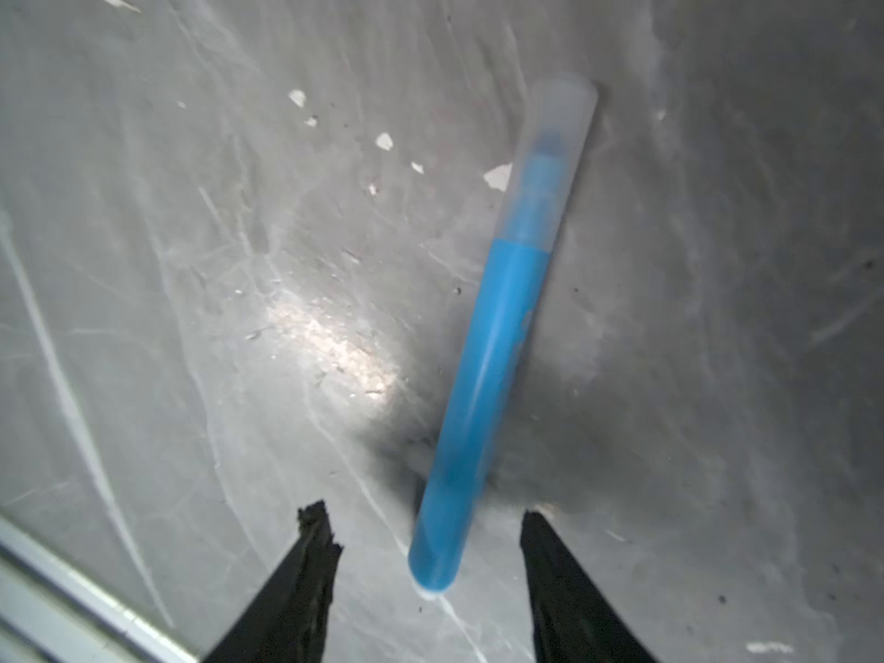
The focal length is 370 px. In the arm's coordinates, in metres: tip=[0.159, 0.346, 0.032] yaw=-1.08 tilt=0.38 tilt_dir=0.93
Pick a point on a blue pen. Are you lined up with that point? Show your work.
Blue pen: at (490, 344)
Spot straight below the gripper: (424, 514)
Gap right in the image ≈ 0.016 m
Gap up in the image ≈ 0.046 m
Image right, in the arm's axes = (cos(yaw), sin(yaw)) = (cos(-1.08), sin(-1.08)) = (0.471, -0.882)
Image up, in the arm's axes = (-sin(yaw), cos(yaw)) = (0.882, 0.471)
Move = gap right · image right + gap up · image up = 0.016 · (0.471, -0.882) + 0.046 · (0.882, 0.471) = (0.048, 0.008) m
Goal = tip + move = (0.159, 0.346) + (0.048, 0.008) = (0.207, 0.354) m
Distance to move = √(0.048² + 0.008²) = 0.049 m
Lined up (within 0.02 m)? 0.049 ≥ 0.02, so no
